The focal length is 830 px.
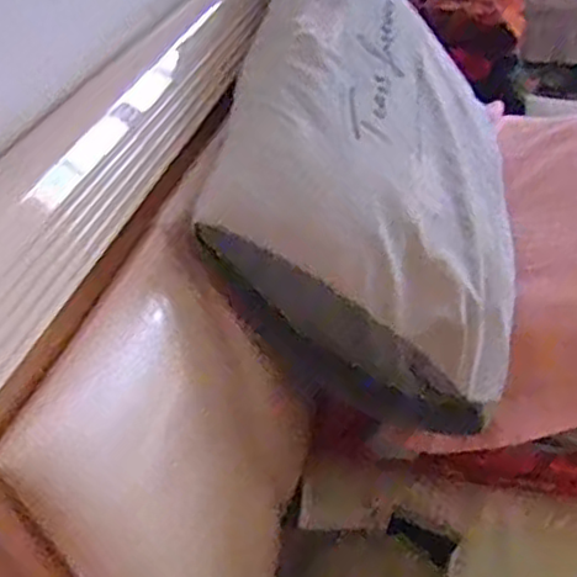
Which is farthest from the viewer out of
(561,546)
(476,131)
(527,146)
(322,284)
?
(527,146)

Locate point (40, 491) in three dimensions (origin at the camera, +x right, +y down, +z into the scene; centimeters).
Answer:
(-20.3, 16.6, 69.3)

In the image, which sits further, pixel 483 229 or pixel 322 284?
pixel 483 229

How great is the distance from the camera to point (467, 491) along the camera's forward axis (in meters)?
0.955

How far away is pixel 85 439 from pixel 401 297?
0.309 meters

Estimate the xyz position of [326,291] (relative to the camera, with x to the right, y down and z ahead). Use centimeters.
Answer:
(3.4, 0.3, 73.6)

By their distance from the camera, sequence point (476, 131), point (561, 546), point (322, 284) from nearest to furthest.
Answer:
point (322, 284) → point (561, 546) → point (476, 131)

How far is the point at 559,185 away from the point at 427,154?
32.9 centimetres

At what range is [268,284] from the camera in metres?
0.744

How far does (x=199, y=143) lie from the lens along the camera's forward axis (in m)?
0.773

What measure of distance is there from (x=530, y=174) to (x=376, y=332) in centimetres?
50.3

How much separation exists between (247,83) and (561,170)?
53.4 cm

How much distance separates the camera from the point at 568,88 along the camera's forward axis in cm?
216.3

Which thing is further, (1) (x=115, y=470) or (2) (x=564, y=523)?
(2) (x=564, y=523)

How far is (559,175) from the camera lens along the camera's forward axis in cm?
113.8

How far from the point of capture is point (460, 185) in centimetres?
91.4

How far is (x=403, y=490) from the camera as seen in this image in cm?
93.1

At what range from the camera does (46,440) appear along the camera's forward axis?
2.312 ft

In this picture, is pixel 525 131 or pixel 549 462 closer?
pixel 549 462

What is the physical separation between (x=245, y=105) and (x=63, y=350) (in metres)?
0.284

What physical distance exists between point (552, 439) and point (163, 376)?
17.83 inches

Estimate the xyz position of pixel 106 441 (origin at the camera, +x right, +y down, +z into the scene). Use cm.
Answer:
(-15.9, 13.4, 73.7)

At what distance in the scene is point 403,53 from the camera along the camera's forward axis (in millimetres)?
993
